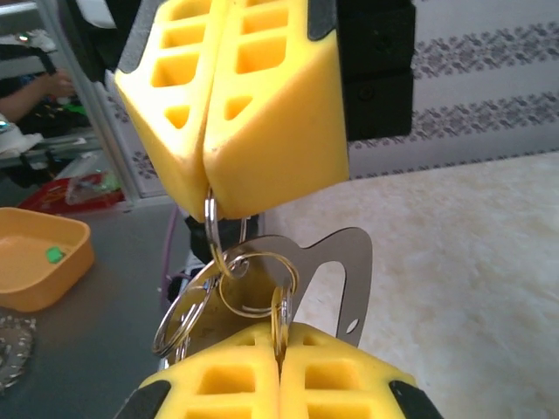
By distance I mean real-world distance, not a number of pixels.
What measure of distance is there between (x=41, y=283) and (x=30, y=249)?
19.0cm

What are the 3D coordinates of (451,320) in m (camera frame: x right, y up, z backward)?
(0.209, -0.131, -0.416)

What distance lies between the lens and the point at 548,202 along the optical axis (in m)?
0.572

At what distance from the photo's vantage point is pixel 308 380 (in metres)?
0.070

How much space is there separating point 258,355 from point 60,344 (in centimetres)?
51.3

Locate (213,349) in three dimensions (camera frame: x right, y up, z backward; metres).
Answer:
(-0.015, -0.031, -0.077)

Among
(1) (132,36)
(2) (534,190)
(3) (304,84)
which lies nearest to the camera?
(3) (304,84)

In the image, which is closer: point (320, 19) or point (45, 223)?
point (320, 19)

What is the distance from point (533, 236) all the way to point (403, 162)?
319 mm

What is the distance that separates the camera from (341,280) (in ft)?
1.623

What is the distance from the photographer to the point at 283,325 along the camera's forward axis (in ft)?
0.278

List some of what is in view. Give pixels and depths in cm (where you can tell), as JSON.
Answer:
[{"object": "keyring", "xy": [349, 263]}, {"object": "small split ring", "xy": [210, 219]}, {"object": "orange bowl", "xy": [35, 257], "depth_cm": 61.6}]

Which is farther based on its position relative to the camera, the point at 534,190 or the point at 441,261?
the point at 534,190

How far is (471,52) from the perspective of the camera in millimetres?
649

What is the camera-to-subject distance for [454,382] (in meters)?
0.355

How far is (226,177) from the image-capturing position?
60mm

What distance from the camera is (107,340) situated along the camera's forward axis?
0.461m

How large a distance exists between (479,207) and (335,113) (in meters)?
0.611
